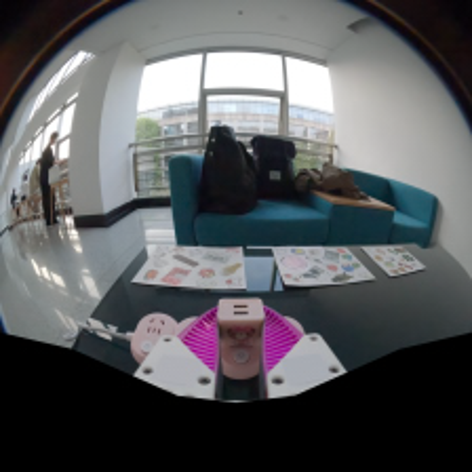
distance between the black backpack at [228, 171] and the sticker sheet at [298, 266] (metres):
0.497
